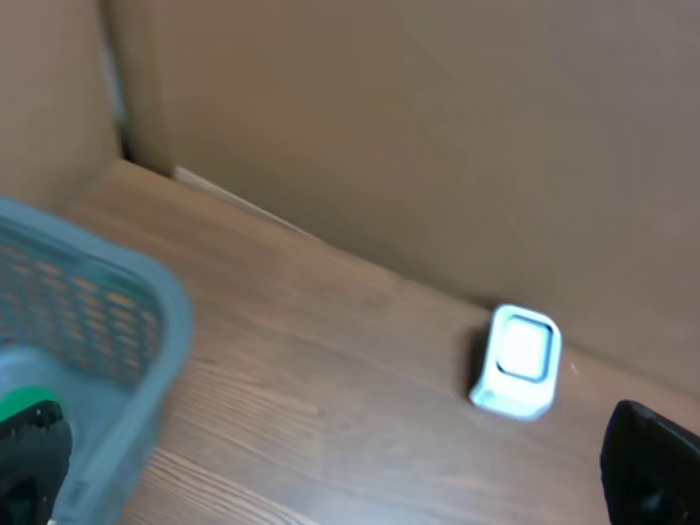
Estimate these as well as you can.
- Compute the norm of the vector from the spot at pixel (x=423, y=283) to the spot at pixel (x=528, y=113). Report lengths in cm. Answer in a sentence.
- Taking depth into account, the spot at pixel (x=423, y=283) and the spot at pixel (x=528, y=113) are 33.7 cm apart.
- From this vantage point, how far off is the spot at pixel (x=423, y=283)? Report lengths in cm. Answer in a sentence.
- From the viewpoint of this photo, the spot at pixel (x=423, y=283) is 78.7 cm away.
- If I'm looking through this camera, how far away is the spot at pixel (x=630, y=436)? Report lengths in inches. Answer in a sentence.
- The estimated depth of the spot at pixel (x=630, y=436) from the camera is 3.5 in.
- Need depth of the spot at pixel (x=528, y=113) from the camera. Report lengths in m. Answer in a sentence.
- The estimated depth of the spot at pixel (x=528, y=113) from the camera is 0.521 m.
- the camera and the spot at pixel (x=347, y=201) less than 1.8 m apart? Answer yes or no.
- Yes
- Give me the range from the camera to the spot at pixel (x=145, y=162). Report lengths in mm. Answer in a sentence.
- From the lens, the spot at pixel (x=145, y=162) is about 845 mm away.
